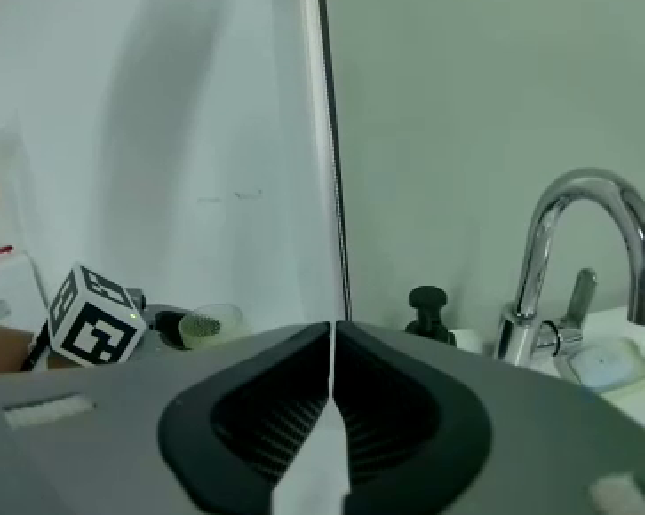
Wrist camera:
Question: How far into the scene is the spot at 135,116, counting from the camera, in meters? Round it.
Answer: About 0.36 meters.

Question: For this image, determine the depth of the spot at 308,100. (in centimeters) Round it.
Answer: 29 centimeters or so.

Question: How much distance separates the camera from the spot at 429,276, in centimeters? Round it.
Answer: 44 centimeters or so.

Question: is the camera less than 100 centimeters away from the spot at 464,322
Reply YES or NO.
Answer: YES

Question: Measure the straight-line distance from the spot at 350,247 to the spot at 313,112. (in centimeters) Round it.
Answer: 23 centimeters or so.

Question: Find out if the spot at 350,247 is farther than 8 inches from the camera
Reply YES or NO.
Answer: YES

